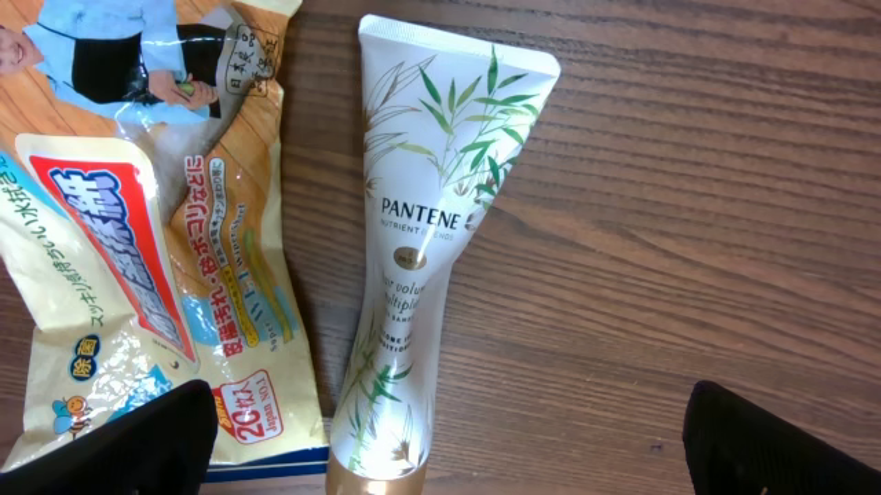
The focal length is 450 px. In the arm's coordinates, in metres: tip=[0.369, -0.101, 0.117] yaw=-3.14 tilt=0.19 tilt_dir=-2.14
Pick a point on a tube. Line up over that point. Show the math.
Tube: pixel (457, 88)
Going straight down, the gripper lands at: (419, 282)
Error right in the picture ~ 0.015 m
Error up in the picture ~ 0.069 m
Picture right, in the arm's axes = (cos(yaw), sin(yaw)) = (cos(-3.14), sin(-3.14)) = (-1.000, -0.002)
Picture up, in the arm's axes = (-sin(yaw), cos(yaw)) = (0.002, -1.000)
Move = error right * picture right + error up * picture up = 0.015 * (-1.000, -0.002) + 0.069 * (0.002, -1.000) = (-0.015, -0.069) m
Target = tip + move = (0.369, -0.101) + (-0.015, -0.069) = (0.354, -0.170) m
Length of the move = sqrt((-0.015)**2 + (-0.069)**2) = 0.071 m
Lined up before the move (within 0.02 m)? 0.071 >= 0.02, so no
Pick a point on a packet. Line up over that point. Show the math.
Packet: pixel (142, 94)
Going straight down, the gripper lands at: (419, 282)
Error right in the picture ~ -0.087 m
Error up in the picture ~ 0.065 m
Picture right, in the arm's axes = (cos(yaw), sin(yaw)) = (cos(-3.14), sin(-3.14)) = (-1.000, -0.002)
Picture up, in the arm's axes = (-sin(yaw), cos(yaw)) = (0.002, -1.000)
Move = error right * picture right + error up * picture up = -0.087 * (-1.000, -0.002) + 0.065 * (0.002, -1.000) = (0.087, -0.065) m
Target = tip + move = (0.369, -0.101) + (0.087, -0.065) = (0.456, -0.166) m
Length of the move = sqrt(0.087**2 + (-0.065)**2) = 0.109 m
Lined up before the move (within 0.02 m)? 0.109 >= 0.02, so no
